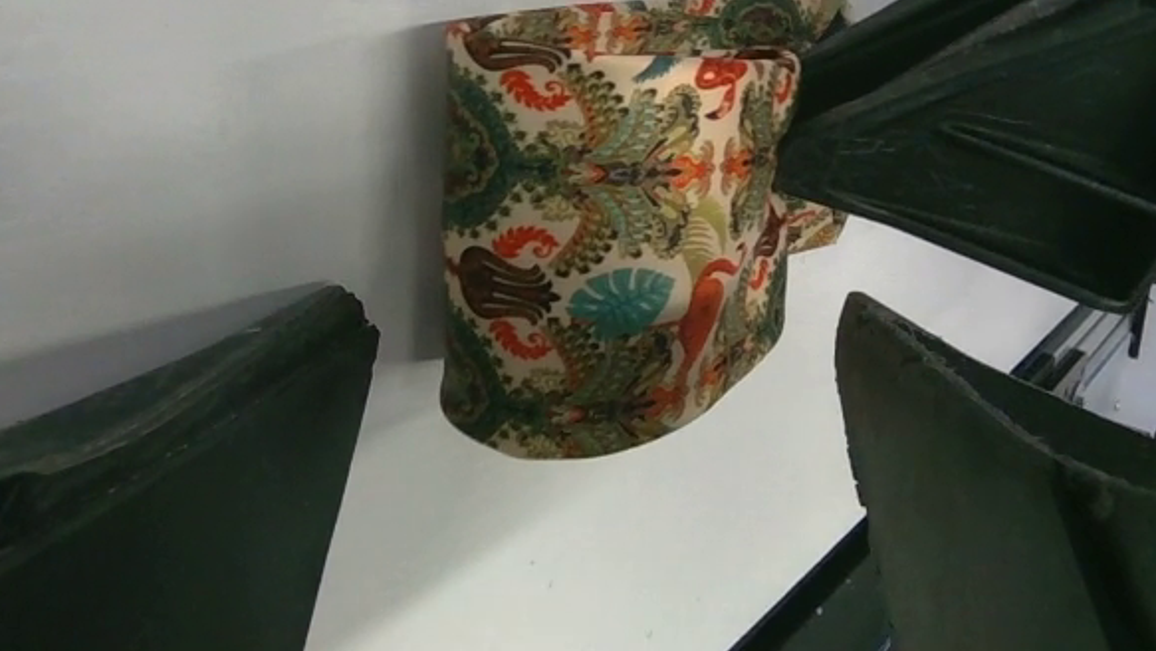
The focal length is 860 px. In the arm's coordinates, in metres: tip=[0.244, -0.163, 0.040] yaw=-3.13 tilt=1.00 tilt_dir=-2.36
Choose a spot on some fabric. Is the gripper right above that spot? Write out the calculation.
Fabric: pixel (621, 229)
Spot straight below the gripper: (597, 304)
Offset right in the picture ≈ 0.000 m
Offset up in the picture ≈ 0.014 m
Picture right, in the arm's axes = (cos(yaw), sin(yaw)) = (cos(-3.13), sin(-3.13)) = (-1.000, -0.012)
Picture up, in the arm's axes = (-sin(yaw), cos(yaw)) = (0.012, -1.000)
Move = offset right * picture right + offset up * picture up = 0.000 * (-1.000, -0.012) + 0.014 * (0.012, -1.000) = (0.000, -0.014) m
Target = tip + move = (0.244, -0.163) + (0.000, -0.014) = (0.244, -0.177) m
Distance to move = sqrt(0.000^2 + (-0.014)^2) = 0.014 m
Lined up (within 0.02 m)? 0.014 < 0.02, so yes
